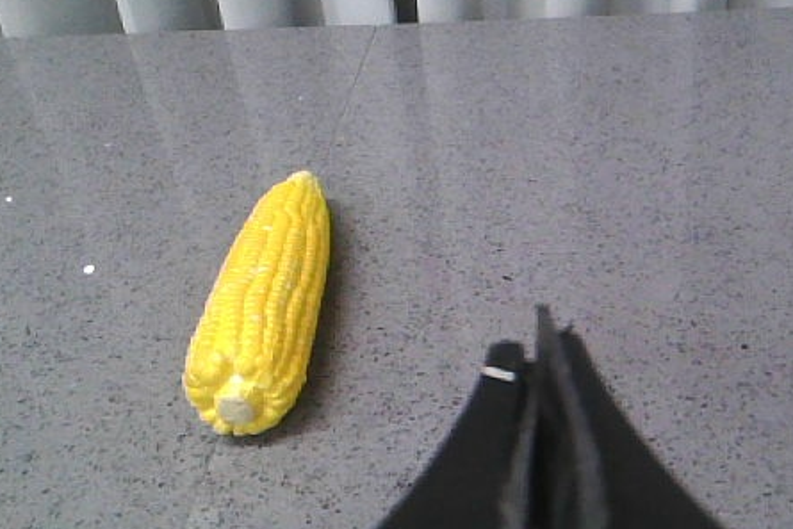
Any idea how wide the corn seen at (x=250, y=348) is? In millimeters, please. Digits only.

47

From this vantage point, how far off is the corn seen at (x=250, y=348)? In millimeters, please. Digits only.

362

